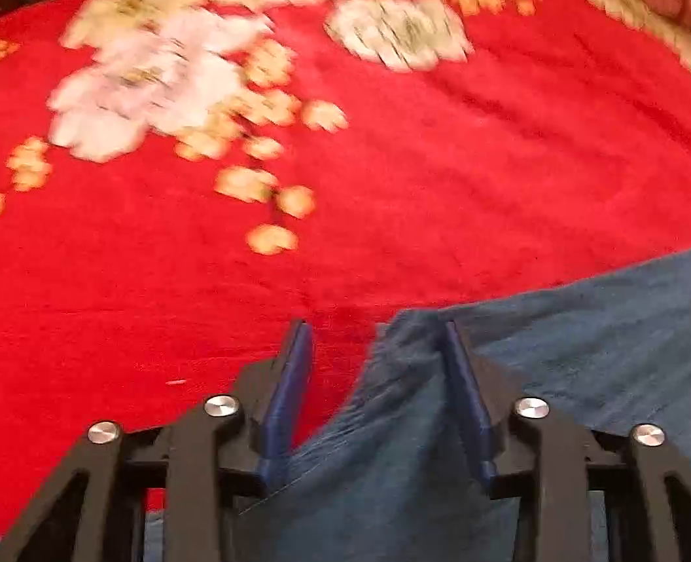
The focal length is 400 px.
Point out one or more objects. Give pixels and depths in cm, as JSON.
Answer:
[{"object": "red floral blanket", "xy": [375, 184], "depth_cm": 17.1}]

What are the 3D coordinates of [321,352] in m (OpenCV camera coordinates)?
(-0.008, 0.024, 0.133)

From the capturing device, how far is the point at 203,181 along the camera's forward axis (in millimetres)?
171

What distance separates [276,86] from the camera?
204mm

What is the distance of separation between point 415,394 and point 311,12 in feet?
0.900

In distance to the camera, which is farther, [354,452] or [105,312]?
[105,312]

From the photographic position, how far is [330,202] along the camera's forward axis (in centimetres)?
16.6

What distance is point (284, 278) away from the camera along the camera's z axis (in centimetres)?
14.8

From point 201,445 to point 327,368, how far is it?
0.066m

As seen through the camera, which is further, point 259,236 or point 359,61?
point 359,61

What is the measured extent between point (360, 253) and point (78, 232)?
0.432ft

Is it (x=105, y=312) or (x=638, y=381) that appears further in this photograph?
(x=105, y=312)

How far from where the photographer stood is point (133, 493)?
0.066 metres

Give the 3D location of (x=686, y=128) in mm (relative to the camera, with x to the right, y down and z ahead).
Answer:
(256, -107, 205)

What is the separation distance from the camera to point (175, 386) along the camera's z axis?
12.7 cm

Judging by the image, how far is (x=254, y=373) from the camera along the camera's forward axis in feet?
0.308

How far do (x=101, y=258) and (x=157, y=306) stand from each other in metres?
0.040

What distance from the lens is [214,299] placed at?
143 millimetres
